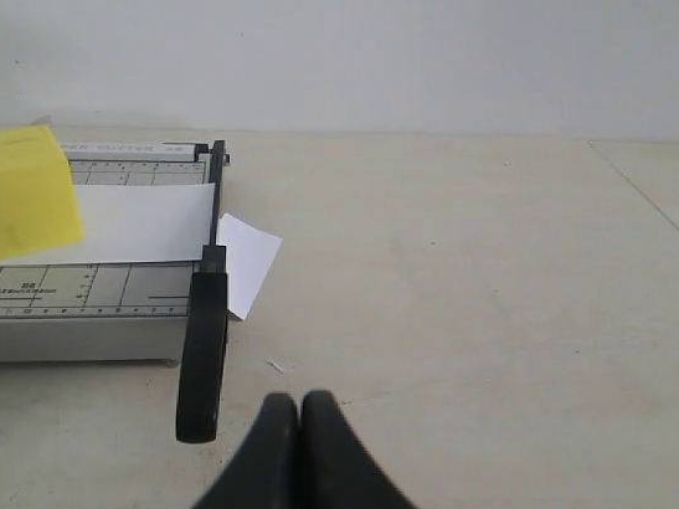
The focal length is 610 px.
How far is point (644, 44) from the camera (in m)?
0.618
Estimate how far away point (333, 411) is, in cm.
10.5
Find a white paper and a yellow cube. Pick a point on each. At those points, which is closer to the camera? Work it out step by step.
White paper: pixel (138, 224), depth ≈ 43.2 cm
Yellow cube: pixel (16, 191), depth ≈ 37.1 cm
Compare the depths: 37.1 < 43.2
Closer to the camera: yellow cube
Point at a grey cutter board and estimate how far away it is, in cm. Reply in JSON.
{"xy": [42, 304], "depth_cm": 35.8}
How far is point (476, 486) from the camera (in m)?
0.314
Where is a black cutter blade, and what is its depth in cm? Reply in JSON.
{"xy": [204, 335], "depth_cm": 28.5}
